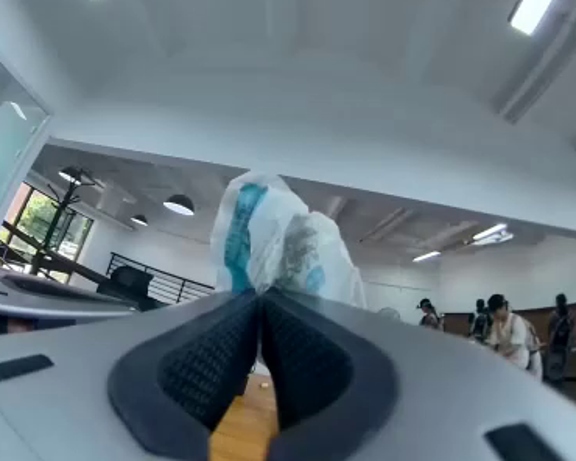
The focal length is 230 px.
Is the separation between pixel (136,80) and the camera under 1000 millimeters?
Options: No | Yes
No

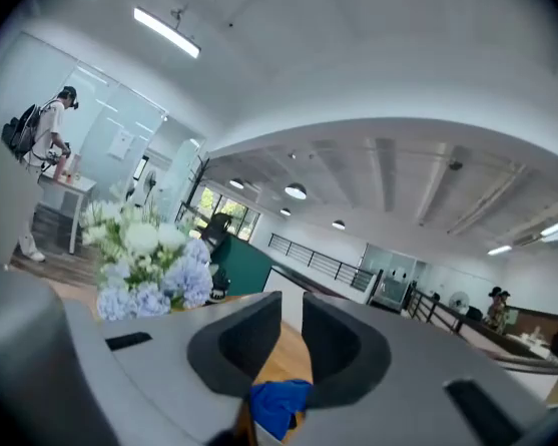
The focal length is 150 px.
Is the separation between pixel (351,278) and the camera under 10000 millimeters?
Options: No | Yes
Yes

